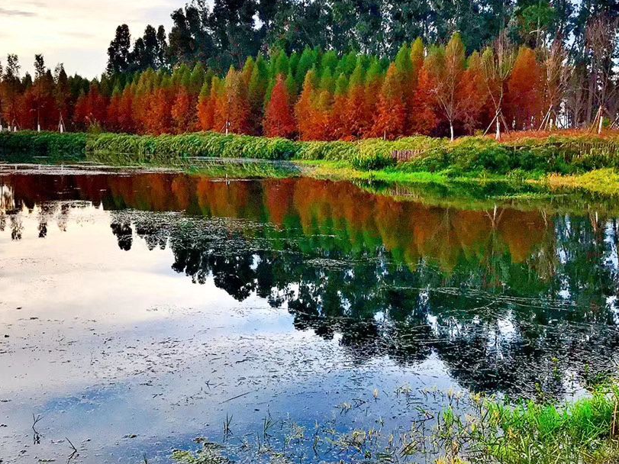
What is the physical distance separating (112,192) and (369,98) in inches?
850

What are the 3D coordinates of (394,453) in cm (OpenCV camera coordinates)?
(52, 137, 472)

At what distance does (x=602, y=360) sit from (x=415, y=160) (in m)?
21.5

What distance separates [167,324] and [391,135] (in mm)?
31137

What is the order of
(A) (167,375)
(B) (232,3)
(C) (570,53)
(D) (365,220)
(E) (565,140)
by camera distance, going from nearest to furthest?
(A) (167,375), (D) (365,220), (E) (565,140), (C) (570,53), (B) (232,3)

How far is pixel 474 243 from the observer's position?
41.8 ft

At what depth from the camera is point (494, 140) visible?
27552mm

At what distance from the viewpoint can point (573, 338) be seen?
24.3 ft

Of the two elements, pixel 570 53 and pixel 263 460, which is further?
pixel 570 53

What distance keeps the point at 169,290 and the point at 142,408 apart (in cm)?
387

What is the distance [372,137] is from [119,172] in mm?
13801

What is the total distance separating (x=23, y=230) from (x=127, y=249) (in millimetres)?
2841

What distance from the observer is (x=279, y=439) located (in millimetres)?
4823

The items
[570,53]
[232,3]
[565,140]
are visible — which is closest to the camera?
[565,140]

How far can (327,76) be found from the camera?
43568 mm

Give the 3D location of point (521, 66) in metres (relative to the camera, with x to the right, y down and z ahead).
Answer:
(10.69, -8.45, 37.70)

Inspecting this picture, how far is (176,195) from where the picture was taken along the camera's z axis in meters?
20.2

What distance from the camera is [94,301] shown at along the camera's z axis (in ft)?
27.4

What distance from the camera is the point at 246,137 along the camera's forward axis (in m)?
43.6

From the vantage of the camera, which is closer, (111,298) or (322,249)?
(111,298)

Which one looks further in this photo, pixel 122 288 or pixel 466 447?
pixel 122 288

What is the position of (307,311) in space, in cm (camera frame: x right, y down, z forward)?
(-4, 88, 822)

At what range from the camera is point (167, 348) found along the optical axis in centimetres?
676
